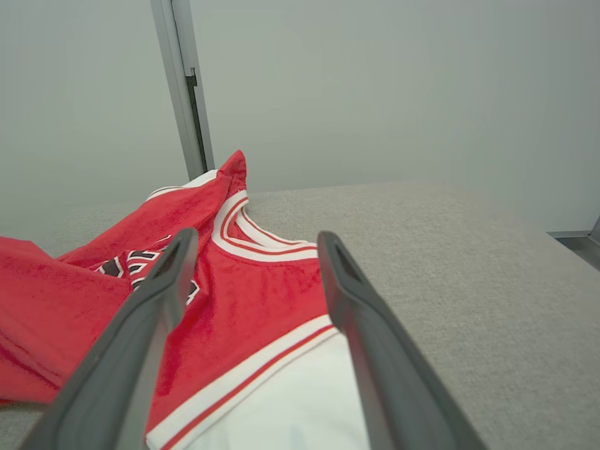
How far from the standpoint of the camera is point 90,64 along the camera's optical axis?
52.9cm

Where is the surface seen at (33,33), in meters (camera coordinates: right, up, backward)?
(-0.490, 0.356, -0.486)

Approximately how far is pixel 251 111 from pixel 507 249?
0.498 meters

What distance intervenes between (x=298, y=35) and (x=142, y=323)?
2.016 ft

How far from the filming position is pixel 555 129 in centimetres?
71.3

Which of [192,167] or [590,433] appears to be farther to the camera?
[192,167]

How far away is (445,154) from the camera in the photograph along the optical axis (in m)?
0.718

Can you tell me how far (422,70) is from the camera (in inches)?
24.31

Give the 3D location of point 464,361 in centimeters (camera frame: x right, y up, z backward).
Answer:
(10.3, -8.6, -20.5)

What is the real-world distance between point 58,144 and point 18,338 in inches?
23.68

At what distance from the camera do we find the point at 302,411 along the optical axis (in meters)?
0.168

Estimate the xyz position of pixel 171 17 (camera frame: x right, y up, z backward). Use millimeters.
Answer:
(-231, 376, -518)

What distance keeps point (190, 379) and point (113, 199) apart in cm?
64.5

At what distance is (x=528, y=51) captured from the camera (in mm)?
619

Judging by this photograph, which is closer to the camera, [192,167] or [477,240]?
[477,240]

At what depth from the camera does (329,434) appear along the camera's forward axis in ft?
0.530

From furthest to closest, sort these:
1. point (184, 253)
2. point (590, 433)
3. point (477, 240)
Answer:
point (477, 240) > point (590, 433) > point (184, 253)

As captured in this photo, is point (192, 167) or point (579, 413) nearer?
point (579, 413)

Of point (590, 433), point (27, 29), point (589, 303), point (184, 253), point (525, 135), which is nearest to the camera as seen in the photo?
point (184, 253)

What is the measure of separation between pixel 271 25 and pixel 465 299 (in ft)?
1.771

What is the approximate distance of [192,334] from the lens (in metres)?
0.205

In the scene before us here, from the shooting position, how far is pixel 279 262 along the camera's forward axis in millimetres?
259

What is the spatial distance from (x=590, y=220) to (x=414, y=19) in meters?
0.716
